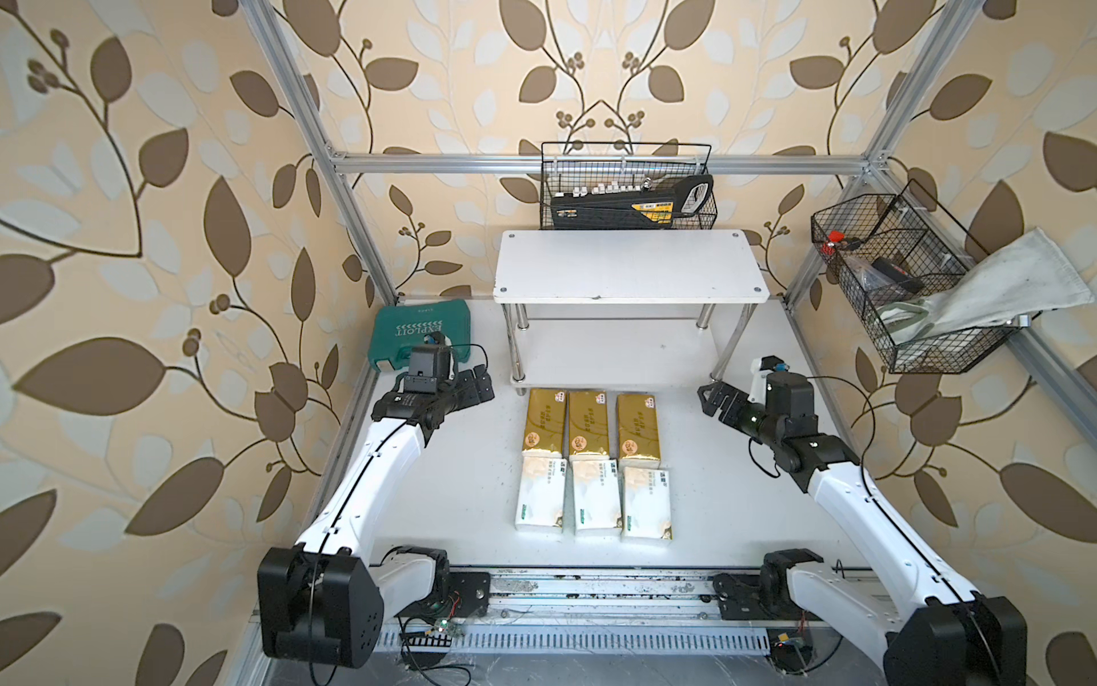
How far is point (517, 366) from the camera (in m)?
0.939
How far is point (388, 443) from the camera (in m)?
0.523
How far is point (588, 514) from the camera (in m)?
0.798
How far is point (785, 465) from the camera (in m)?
0.594
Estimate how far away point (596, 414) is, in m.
0.921
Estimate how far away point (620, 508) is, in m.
0.808
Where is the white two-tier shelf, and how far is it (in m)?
(660, 307), 1.228 m
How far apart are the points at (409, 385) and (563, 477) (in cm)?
37.9
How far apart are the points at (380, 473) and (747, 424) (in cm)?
57.2
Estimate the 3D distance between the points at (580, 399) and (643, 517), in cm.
27.4
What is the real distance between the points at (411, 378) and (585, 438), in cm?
39.6
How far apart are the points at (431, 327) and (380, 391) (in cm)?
20.0
